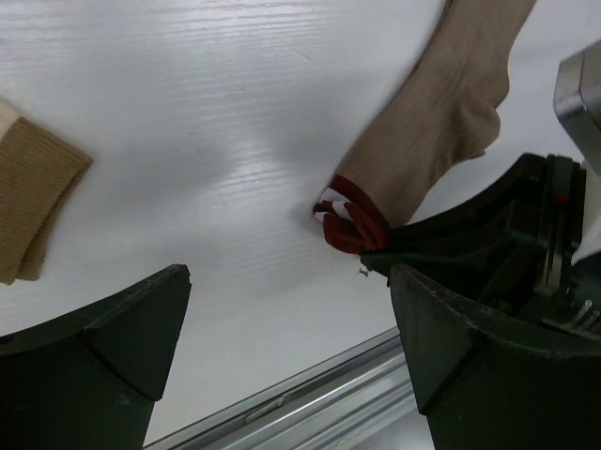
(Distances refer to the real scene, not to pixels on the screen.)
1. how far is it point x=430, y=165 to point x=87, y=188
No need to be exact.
~23 cm.
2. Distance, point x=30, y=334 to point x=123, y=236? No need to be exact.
~11 cm.
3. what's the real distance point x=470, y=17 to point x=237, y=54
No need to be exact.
~17 cm.
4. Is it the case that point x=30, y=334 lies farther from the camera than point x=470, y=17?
No.
